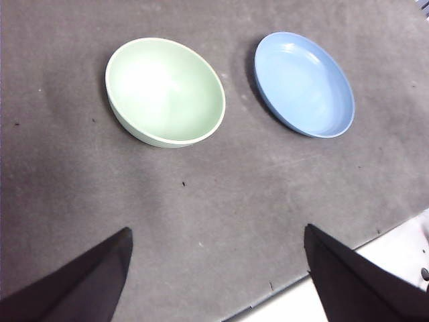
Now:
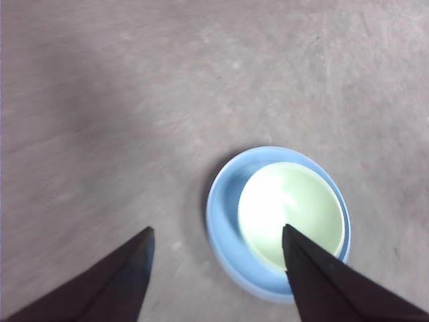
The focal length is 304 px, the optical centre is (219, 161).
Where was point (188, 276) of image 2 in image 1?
[231, 97]
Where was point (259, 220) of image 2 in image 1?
[288, 86]
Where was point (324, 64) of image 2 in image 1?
[346, 14]
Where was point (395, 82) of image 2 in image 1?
[393, 48]
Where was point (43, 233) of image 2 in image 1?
[128, 21]
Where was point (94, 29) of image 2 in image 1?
out of view
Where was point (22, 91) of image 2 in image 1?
out of view
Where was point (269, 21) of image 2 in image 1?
out of view
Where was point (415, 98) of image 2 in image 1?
[406, 64]
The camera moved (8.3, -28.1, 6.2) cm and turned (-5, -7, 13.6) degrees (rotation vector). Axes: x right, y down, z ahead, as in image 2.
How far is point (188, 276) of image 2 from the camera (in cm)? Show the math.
In image 1: (231, 97)
Lens distortion: small
Corrected for the turn = (231, 97) rotated by (5, 7, -13.6) degrees = (250, 63)
Shift in y = 63 - 276 = -213 px
Pixels from centre = 63 - 161 = -98 px
Depth = (focal length * move down - pixels from centre * move ahead) / shift = (304 * (-28.1) - (-98) * 6.2) / (-213) = (-8542.4 - (-607.6)) / (-213) = -7934.8 / (-213) = 37.3 cm
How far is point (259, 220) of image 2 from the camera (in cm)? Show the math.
In image 1: (288, 86)
Lens distortion: small
Corrected for the turn = (288, 86) rotated by (5, 7, -13.6) degrees = (306, 35)
Shift in y = 35 - 220 = -185 px
Pixels from centre = 35 - 161 = -126 px
Depth = (focal length * move down - pixels from centre * move ahead) / shift = (304 * (-28.1) - (-126) * 6.2) / (-185) = (-8542.4 - (-781.2)) / (-185) = -7761.2 / (-185) = 42.0 cm
